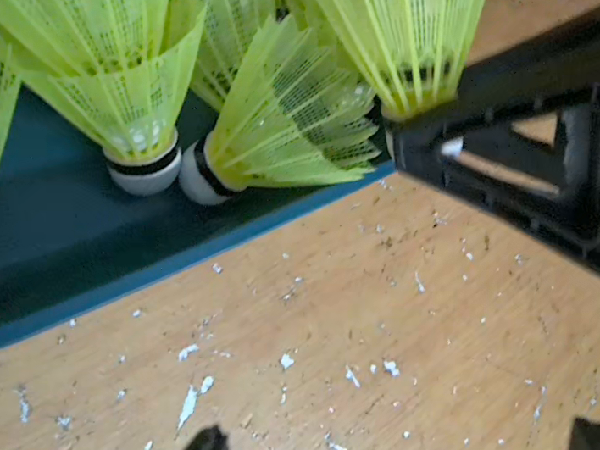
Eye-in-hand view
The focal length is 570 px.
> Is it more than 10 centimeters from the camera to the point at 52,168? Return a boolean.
True
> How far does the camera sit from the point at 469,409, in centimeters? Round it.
Maybe 34 centimeters.
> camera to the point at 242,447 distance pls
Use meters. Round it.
About 0.27 meters.
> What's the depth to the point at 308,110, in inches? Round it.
The depth is 8 inches.
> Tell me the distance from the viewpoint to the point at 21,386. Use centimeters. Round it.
The depth is 23 centimeters.
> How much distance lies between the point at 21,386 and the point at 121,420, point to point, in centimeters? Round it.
roughly 4 centimeters
